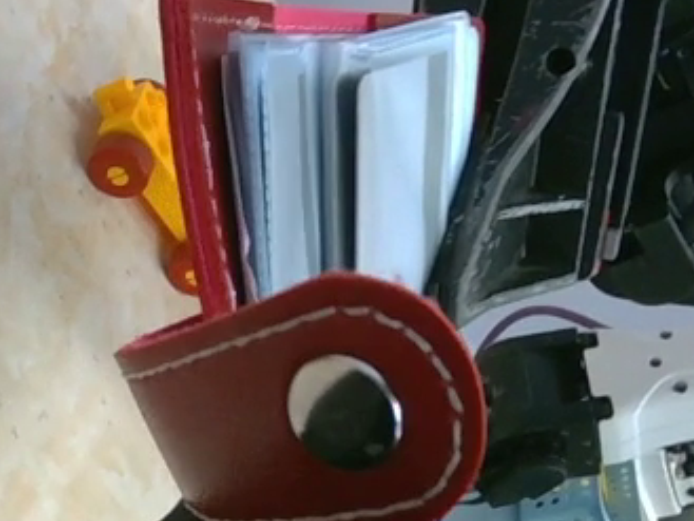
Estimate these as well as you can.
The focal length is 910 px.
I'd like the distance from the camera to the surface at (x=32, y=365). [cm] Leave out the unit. 32.7
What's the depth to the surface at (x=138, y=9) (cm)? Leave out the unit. 49.3
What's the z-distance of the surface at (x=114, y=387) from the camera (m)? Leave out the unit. 0.371
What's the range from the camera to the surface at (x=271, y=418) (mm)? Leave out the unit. 87
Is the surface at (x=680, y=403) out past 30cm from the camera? yes
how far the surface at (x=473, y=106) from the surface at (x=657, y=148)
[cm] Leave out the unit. 15.6
